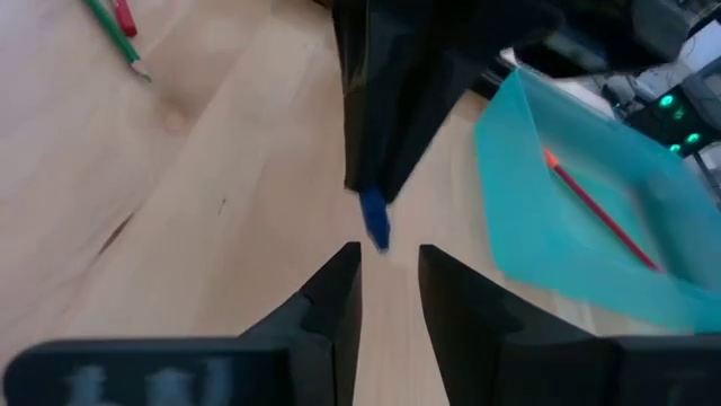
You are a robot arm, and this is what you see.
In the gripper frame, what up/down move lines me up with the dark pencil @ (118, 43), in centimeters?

Up by 7.0 centimeters

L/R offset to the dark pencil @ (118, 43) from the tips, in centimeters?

Left by 15.9 centimeters

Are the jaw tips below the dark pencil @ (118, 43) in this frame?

Yes

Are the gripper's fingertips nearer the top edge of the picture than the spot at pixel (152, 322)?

Yes

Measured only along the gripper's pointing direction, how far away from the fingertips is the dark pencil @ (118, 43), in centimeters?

14.8 centimeters

